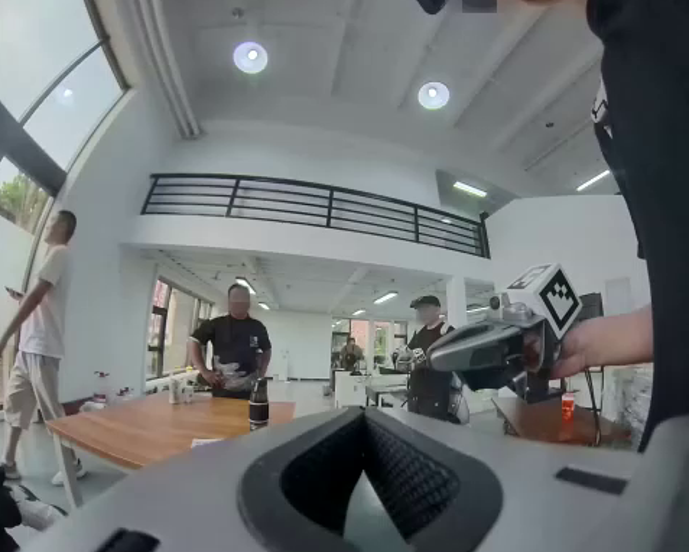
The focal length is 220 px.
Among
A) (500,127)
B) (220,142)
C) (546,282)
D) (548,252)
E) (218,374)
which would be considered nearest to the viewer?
(546,282)

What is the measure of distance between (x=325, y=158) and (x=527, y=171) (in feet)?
19.87

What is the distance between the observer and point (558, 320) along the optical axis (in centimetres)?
16.9

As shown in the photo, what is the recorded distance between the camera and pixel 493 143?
460.1 cm

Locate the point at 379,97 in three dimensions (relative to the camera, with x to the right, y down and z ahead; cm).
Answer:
(66.1, -374.0, 389.5)

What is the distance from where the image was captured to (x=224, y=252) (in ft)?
9.72

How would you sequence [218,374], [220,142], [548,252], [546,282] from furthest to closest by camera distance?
1. [220,142]
2. [548,252]
3. [218,374]
4. [546,282]

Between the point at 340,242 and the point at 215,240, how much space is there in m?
1.75

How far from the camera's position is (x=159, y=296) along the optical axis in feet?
13.19

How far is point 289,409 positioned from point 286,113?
15.641 ft

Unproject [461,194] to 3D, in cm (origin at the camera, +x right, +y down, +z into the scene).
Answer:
(313.2, -228.1, 534.9)

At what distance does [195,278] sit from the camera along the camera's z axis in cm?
511.0

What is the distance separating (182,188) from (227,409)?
3700 millimetres

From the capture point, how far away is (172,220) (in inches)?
110.02

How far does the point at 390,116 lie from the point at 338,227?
3.04 m

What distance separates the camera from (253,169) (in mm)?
3537

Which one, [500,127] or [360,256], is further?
[500,127]

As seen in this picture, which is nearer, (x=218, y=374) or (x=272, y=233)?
(x=218, y=374)

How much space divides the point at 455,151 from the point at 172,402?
620.5cm

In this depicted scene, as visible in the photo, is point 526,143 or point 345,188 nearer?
point 345,188

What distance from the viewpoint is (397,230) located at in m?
3.66

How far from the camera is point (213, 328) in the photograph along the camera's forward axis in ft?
5.47

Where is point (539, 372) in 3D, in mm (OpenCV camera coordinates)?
(230, 109, 186)
